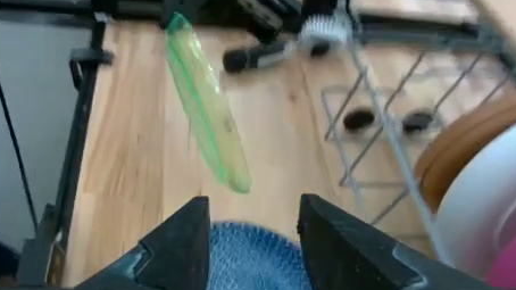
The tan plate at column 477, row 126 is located 29.7 cm from the end effector's fingertips.
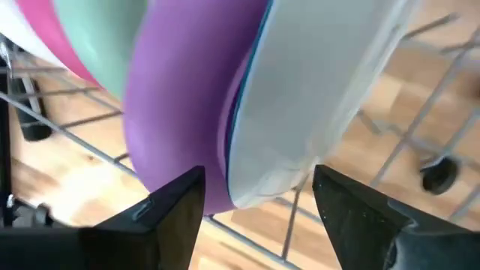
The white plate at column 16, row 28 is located 18.1 cm from the end effector's fingertips.
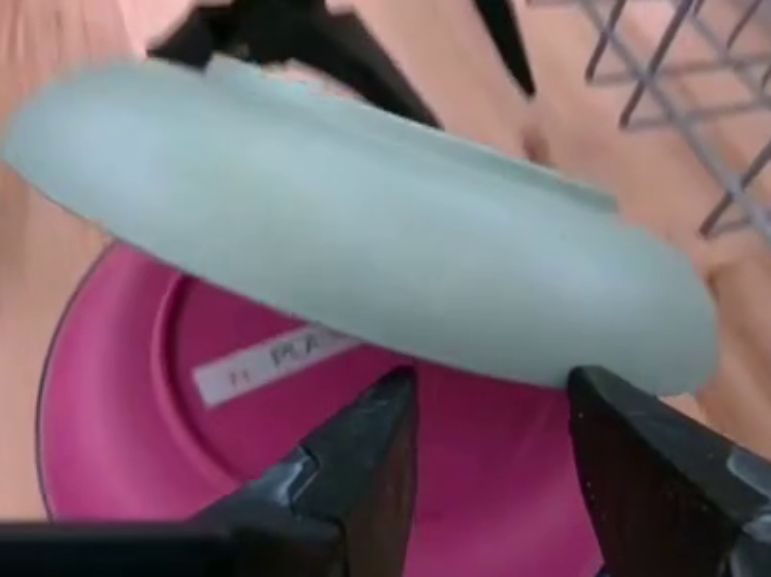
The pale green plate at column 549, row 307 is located 1.6 cm from the end effector's fingertips.
